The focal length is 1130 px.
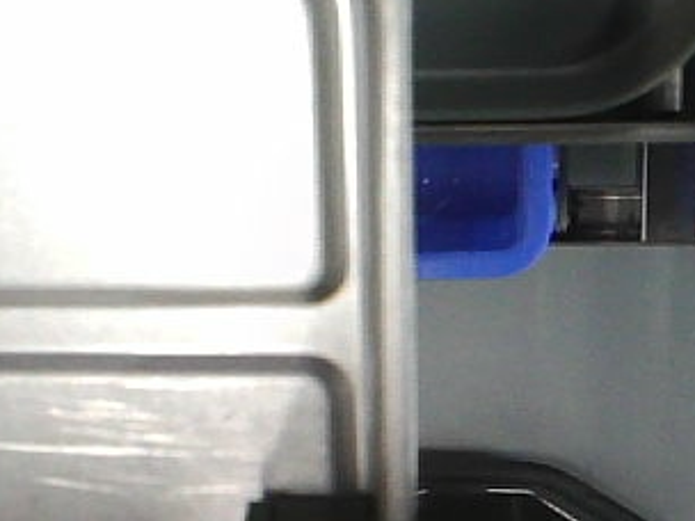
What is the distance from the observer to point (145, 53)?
0.12m

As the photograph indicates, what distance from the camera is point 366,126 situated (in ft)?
0.40

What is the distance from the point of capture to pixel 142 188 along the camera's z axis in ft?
0.42

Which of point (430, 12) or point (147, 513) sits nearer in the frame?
point (147, 513)

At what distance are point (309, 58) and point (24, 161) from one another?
35 millimetres

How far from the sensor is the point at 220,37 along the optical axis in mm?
123

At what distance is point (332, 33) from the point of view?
0.12 m

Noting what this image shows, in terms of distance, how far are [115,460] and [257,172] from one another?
1.57 inches

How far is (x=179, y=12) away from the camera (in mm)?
123

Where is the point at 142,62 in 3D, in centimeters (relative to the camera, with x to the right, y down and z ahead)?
(-2.3, -2.2, 12.5)

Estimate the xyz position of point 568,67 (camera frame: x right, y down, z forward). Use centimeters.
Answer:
(4.6, -4.1, 23.6)

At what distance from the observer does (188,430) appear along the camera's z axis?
13.4cm

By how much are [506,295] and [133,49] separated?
928 millimetres

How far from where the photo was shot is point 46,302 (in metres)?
0.13

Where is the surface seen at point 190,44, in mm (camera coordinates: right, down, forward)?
(-17, -24, 124)

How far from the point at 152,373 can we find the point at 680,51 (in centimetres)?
13.9

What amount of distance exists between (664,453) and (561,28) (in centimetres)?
74.2

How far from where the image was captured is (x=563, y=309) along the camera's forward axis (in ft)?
3.09

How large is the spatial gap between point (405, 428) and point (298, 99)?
0.125ft

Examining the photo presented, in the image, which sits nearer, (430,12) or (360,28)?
(360,28)
